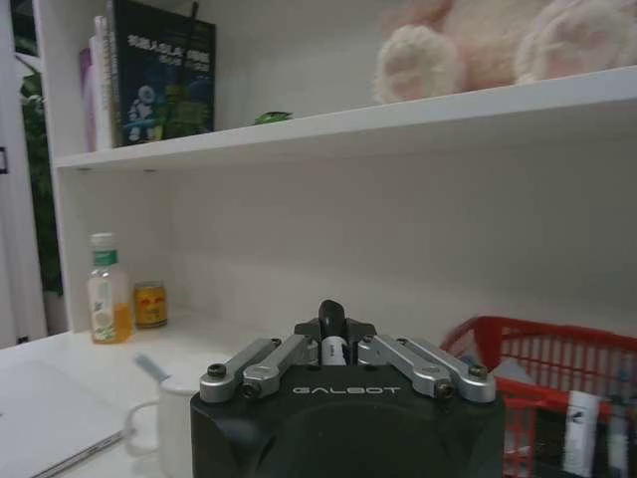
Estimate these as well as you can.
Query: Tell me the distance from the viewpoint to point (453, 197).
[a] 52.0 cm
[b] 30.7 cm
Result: a
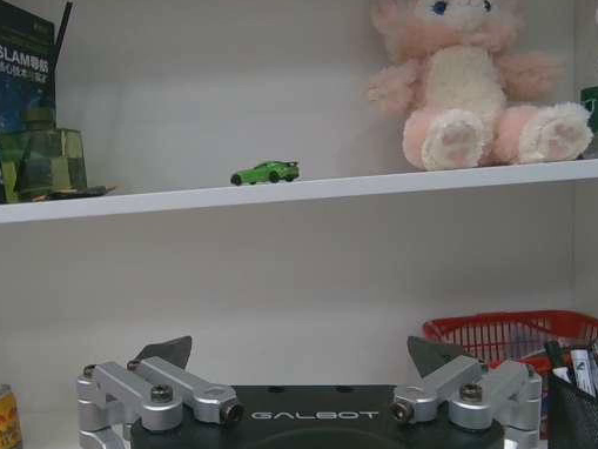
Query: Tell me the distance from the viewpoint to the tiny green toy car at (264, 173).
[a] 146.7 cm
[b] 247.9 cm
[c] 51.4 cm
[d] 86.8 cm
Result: c
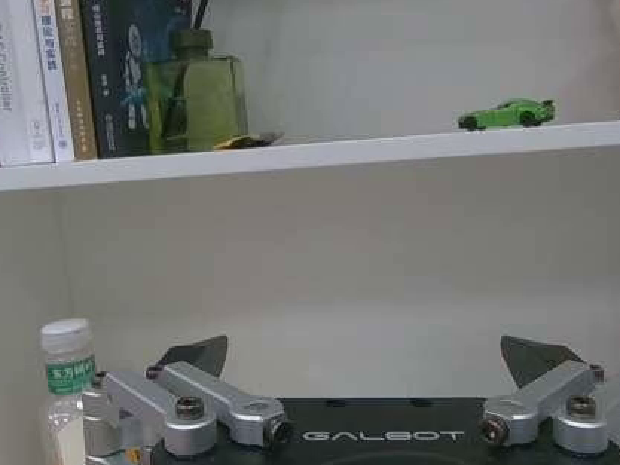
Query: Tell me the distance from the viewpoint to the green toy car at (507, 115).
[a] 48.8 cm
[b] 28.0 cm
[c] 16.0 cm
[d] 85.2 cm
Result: a
